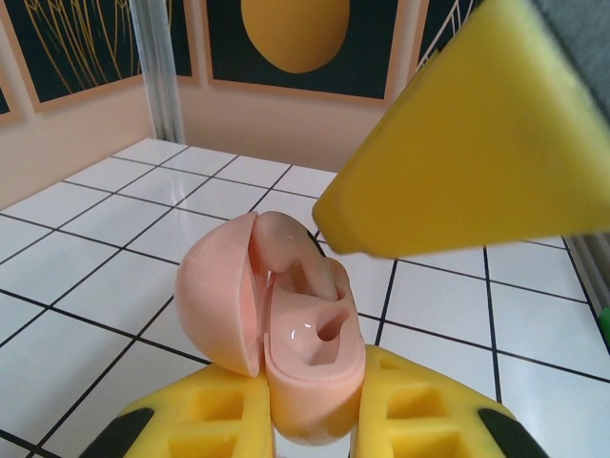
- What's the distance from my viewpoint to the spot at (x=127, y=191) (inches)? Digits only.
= 21.4
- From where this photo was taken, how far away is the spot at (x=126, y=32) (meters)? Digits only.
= 0.623
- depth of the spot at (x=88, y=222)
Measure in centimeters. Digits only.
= 47.3
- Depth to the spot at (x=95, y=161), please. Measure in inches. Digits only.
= 24.4
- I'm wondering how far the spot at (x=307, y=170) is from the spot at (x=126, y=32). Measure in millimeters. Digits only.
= 380
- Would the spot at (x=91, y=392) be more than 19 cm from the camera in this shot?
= yep
